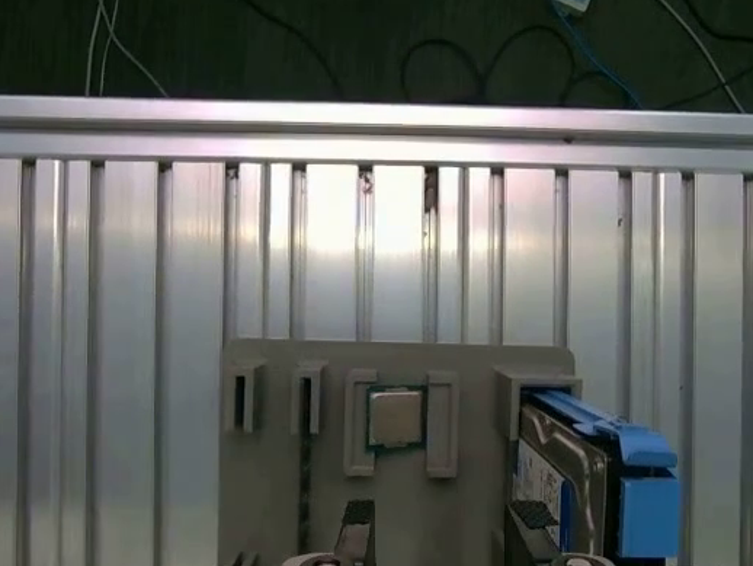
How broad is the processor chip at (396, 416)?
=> Close to 30 mm.
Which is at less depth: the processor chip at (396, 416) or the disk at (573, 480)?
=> The disk sits closer.
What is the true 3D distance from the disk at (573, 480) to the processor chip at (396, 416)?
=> The distance is about 129 mm.
